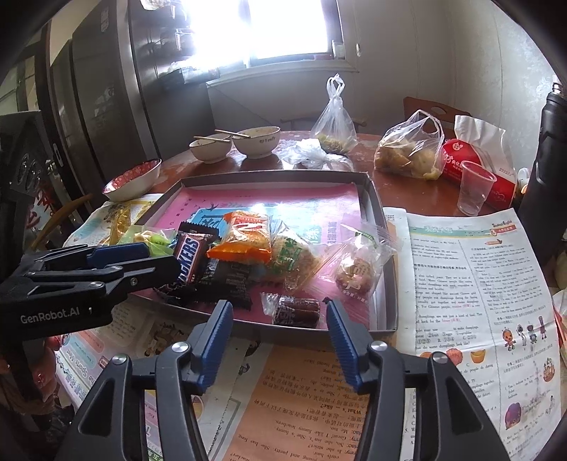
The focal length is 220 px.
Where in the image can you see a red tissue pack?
(458, 152)

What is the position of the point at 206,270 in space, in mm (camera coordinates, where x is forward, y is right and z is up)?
(173, -62, -19)

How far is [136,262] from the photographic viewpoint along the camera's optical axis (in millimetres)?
118

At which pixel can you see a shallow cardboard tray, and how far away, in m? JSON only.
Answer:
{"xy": [372, 199], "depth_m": 0.242}

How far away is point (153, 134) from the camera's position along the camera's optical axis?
770 millimetres

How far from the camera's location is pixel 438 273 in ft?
0.608

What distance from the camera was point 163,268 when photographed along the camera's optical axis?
13.2 centimetres

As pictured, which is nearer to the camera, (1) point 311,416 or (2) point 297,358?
(1) point 311,416

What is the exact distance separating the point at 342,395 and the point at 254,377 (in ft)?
0.215

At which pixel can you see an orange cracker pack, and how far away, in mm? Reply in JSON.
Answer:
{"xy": [245, 238], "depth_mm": 164}

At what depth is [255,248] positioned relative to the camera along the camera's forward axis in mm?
162

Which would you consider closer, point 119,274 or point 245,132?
point 119,274

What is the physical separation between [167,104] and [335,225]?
3.491 feet

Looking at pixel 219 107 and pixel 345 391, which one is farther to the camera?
pixel 219 107

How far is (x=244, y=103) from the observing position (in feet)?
3.678

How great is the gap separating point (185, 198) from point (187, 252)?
0.193 meters

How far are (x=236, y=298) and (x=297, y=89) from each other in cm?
128.7

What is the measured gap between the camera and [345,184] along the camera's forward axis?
283mm

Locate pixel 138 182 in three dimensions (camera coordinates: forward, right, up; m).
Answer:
(0.384, -0.311, 0.142)

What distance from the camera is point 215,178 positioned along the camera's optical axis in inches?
12.87

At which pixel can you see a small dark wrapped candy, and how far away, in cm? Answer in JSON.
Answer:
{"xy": [298, 312], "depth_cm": 13.6}
